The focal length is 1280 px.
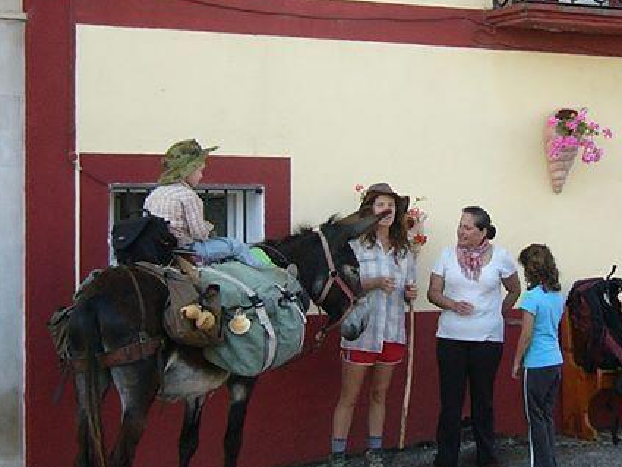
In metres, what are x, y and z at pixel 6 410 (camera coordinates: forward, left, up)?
(7.97, 1.82, -1.06)

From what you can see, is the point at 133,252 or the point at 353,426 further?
the point at 353,426

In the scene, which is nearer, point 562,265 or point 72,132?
point 72,132

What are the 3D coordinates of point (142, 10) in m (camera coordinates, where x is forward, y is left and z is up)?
(8.24, 1.07, 1.42)

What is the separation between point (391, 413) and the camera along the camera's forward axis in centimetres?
907

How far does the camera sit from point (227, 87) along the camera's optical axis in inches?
334

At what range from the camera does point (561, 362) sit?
836 cm

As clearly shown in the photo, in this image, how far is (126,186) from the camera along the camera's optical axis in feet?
26.9

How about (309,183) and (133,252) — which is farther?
(309,183)

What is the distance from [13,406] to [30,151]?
1.54m

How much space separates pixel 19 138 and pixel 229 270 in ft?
5.74

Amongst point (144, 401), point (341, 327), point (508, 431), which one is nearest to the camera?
point (144, 401)

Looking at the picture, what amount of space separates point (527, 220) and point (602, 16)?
5.27 ft

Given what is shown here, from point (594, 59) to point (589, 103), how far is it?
0.35m

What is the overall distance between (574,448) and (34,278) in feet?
13.0

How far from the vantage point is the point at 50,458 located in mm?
8009

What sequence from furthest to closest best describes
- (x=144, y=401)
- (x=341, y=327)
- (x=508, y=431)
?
1. (x=508, y=431)
2. (x=341, y=327)
3. (x=144, y=401)

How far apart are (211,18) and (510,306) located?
279cm

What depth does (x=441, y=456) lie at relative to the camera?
8.39 metres

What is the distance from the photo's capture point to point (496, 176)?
941 centimetres

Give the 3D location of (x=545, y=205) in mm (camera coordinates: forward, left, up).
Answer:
(9583, -1764, 207)

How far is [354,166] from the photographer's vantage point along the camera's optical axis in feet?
29.2

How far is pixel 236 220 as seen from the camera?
8.79 m
